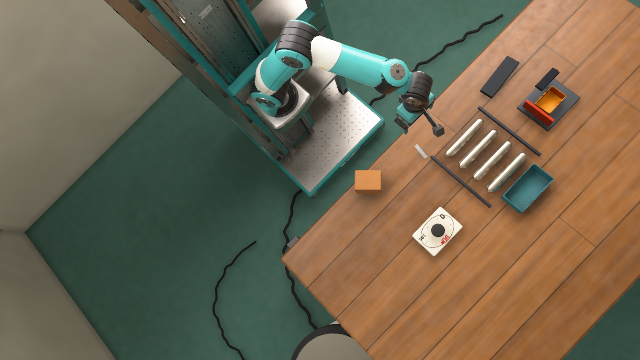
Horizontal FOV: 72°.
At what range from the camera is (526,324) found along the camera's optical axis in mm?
1359

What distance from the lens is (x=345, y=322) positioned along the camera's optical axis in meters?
1.46

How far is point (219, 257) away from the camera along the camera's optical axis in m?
2.37

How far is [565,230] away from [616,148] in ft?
1.05

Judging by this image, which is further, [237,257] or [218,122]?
[218,122]

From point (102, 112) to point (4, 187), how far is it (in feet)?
2.04

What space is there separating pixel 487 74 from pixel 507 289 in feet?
2.43

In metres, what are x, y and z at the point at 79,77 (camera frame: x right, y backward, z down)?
(-1.181, -2.149, -0.503)

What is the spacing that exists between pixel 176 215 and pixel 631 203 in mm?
2101

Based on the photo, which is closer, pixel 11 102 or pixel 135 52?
pixel 11 102

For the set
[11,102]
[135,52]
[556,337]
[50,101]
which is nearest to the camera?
[556,337]

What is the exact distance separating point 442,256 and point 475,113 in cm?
51.2

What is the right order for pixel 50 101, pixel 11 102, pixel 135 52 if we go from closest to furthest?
pixel 11 102
pixel 50 101
pixel 135 52

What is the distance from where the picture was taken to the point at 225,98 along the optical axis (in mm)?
1538

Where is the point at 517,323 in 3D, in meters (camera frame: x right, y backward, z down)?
(0.615, -1.364, 0.447)

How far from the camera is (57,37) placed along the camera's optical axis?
6.312ft

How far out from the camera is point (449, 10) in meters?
2.44

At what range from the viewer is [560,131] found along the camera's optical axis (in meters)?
1.47

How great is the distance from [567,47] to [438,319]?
40.74 inches

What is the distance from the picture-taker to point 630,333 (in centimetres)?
194.8

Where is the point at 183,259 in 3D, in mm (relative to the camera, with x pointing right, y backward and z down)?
(-750, -2405, 437)

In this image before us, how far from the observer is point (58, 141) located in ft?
7.65

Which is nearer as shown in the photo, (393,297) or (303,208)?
(393,297)
